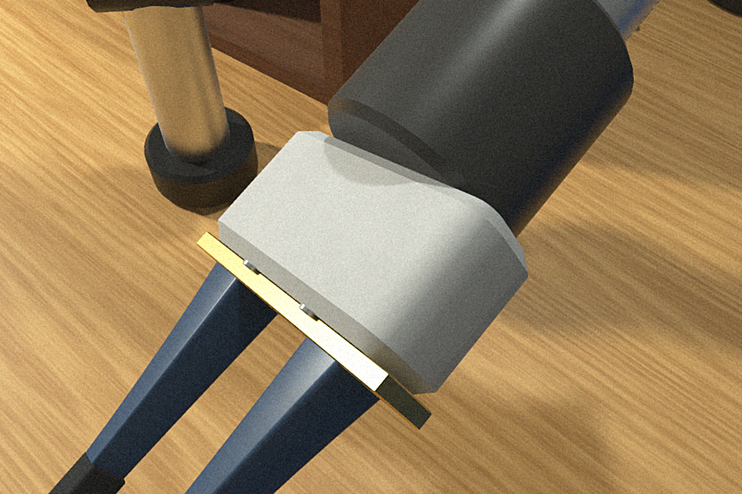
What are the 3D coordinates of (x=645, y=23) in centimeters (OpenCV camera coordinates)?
(24.7, -20.1, 66.7)

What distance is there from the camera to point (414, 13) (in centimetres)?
21.9

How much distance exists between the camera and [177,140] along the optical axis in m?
0.507

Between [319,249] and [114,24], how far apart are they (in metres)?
0.546

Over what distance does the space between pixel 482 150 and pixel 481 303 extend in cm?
4.1

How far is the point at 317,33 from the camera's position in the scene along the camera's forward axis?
631mm

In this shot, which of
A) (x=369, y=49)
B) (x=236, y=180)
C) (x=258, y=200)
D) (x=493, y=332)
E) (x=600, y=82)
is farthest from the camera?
(x=369, y=49)

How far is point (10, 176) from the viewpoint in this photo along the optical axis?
56.3cm

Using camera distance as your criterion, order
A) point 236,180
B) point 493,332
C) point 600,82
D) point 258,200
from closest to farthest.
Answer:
point 600,82
point 258,200
point 493,332
point 236,180

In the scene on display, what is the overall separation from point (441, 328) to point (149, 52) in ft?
1.082

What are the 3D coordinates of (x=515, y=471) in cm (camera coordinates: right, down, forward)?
(8.5, 13.2, 43.5)

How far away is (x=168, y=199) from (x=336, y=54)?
16.5 centimetres

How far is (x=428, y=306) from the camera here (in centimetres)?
18.1

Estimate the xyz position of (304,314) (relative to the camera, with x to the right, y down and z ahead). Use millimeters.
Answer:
(-18, 18, 202)

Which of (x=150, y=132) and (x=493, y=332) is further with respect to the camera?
(x=150, y=132)

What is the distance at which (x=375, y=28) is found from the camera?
57.3cm

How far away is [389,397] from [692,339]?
370 millimetres

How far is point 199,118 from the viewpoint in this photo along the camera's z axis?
49.3 centimetres

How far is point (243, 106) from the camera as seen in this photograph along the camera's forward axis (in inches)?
23.86

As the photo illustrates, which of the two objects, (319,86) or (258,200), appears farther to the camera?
(319,86)

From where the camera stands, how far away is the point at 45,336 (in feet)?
1.591

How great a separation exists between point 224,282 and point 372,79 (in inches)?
3.07
